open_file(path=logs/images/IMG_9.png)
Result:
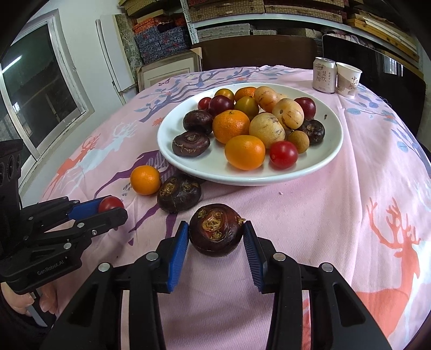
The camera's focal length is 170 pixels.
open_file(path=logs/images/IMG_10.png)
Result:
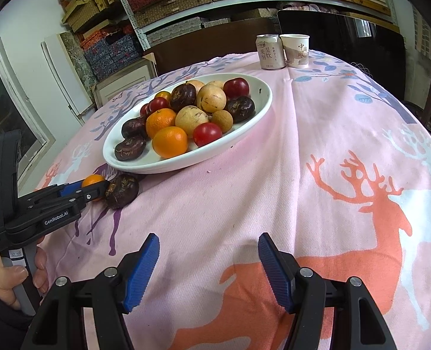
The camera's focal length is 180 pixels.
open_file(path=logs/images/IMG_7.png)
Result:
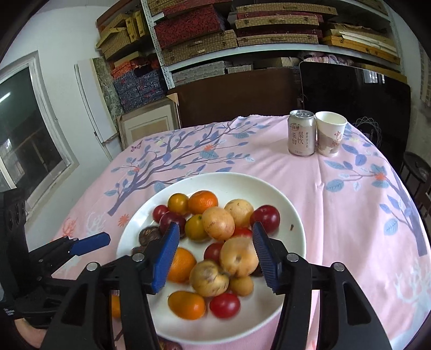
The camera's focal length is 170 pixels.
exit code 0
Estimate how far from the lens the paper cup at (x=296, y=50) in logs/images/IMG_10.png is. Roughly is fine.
0.32 metres.

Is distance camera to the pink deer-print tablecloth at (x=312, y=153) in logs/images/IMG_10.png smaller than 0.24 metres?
Yes.

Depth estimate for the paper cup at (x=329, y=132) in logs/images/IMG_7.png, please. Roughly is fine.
0.26 metres.

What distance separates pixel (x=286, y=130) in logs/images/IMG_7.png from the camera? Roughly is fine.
0.42 metres.

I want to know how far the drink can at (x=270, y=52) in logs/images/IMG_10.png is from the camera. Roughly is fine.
0.34 metres.

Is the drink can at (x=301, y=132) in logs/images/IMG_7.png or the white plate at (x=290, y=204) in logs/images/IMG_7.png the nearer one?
The white plate.

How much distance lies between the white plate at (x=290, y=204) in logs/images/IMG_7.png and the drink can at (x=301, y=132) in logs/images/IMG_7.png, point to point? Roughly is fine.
0.18 metres.

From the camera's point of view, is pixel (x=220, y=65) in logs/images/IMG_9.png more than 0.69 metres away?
Yes.

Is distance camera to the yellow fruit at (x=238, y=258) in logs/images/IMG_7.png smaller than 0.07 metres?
No.

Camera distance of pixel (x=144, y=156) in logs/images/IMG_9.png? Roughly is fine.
0.24 metres.

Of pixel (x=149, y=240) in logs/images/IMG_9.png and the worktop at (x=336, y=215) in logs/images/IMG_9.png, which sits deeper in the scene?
Pixel (x=149, y=240) in logs/images/IMG_9.png.

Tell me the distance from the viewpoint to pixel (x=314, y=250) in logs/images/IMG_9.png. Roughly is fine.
0.11 metres.

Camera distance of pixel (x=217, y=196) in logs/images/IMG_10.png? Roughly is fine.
0.16 metres.

